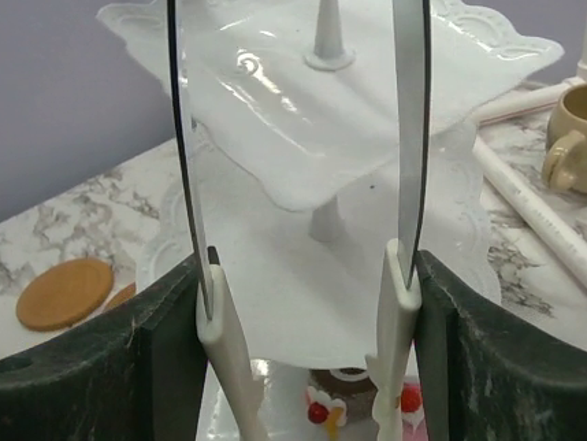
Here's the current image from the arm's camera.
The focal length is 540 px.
What distance is the point at 125,59 from the camera at? -> 0.728 m
Which is farther from the spot the photo was taken from, the point at 524,206 or the point at 241,199? -> the point at 524,206
What is the distance between the point at 125,59 and the point at 29,147, measured point to point? -> 0.166 m
distance camera the point at 29,147 -> 0.701 m
